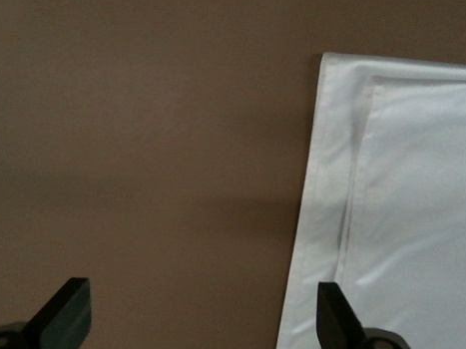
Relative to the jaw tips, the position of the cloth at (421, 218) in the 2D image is higher.
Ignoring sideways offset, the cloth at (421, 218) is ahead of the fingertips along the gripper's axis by 17.6 centimeters.
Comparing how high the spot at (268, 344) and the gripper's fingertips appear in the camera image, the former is lower.
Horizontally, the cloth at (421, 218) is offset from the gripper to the right.
